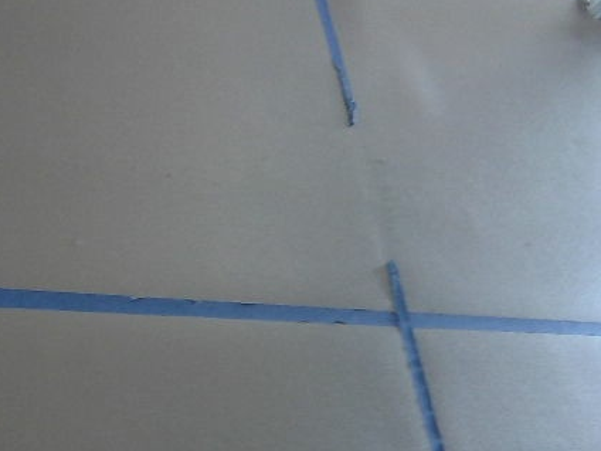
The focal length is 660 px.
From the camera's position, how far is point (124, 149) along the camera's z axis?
366 millimetres

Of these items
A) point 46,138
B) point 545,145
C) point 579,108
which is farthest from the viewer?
point 579,108

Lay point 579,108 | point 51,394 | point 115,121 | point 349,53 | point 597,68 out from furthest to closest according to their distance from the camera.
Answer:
point 597,68, point 579,108, point 349,53, point 115,121, point 51,394

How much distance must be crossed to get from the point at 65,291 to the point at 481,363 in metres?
0.254

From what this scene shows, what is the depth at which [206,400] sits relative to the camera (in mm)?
311

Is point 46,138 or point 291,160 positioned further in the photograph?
point 291,160

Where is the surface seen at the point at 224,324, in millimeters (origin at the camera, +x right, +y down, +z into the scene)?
(-39, 51, 338)

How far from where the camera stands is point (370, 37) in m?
0.541

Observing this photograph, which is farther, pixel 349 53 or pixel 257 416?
pixel 349 53

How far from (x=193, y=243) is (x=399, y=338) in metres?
0.135

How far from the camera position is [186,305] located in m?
0.333

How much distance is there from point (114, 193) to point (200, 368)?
0.105 meters

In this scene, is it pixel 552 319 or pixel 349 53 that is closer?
pixel 552 319

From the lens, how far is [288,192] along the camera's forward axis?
0.410 meters

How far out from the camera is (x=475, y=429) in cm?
38.5

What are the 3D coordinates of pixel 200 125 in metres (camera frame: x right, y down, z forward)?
(-0.061, -0.061, 0.404)

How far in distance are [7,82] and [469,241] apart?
1.028 ft

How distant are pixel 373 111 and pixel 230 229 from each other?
0.173 m

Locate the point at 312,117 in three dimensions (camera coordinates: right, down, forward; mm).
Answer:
(8, -74, 458)

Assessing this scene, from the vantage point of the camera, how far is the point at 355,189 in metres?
0.440

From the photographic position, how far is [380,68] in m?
0.525

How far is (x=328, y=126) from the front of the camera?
460 millimetres

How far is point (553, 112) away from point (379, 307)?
0.321 m
